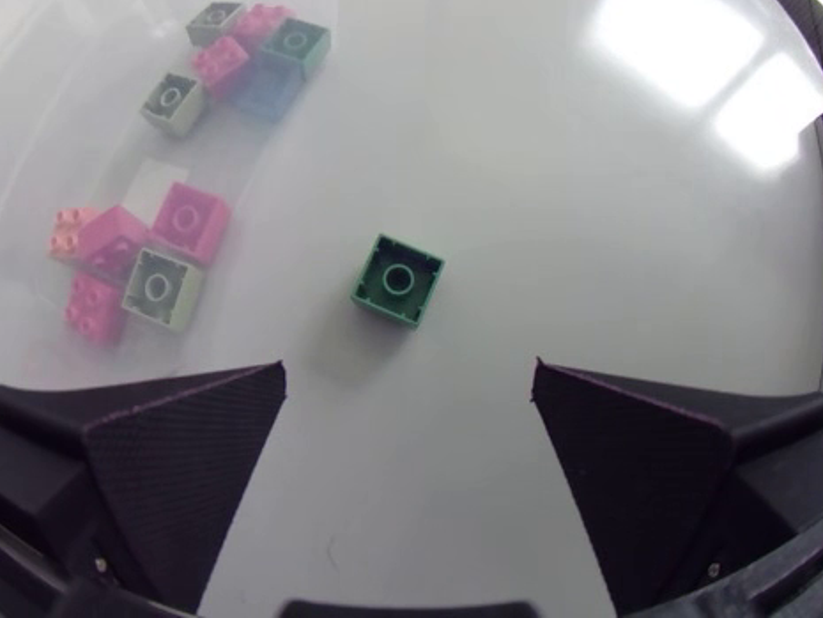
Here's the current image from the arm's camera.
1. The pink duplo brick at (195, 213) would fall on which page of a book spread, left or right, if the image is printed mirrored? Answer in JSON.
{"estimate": "right"}
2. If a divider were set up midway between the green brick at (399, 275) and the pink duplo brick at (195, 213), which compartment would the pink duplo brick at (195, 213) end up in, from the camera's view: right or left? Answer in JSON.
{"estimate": "left"}
